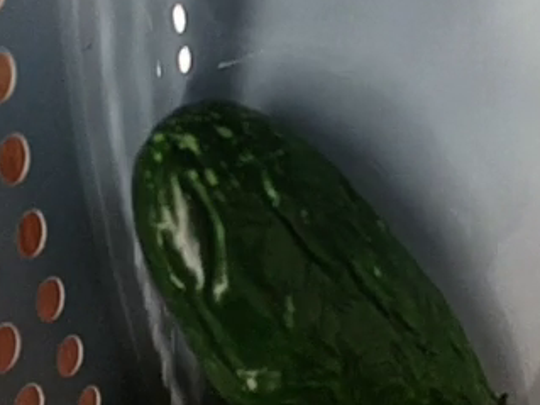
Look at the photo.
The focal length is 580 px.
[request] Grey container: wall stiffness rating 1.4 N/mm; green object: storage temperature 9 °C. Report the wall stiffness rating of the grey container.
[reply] The grey container's wall stiffness rating is 1.4 N/mm.
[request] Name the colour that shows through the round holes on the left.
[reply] Reddish orange.
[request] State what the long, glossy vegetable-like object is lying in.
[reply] It is lying in a grey container with round holes in its side.
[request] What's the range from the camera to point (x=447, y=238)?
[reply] 0.106 meters.
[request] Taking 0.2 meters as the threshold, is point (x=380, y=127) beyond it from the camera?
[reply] Nope.
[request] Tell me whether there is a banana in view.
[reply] No, there is no banana in view.
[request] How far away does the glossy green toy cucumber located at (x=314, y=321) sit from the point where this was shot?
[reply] 0.078 meters.
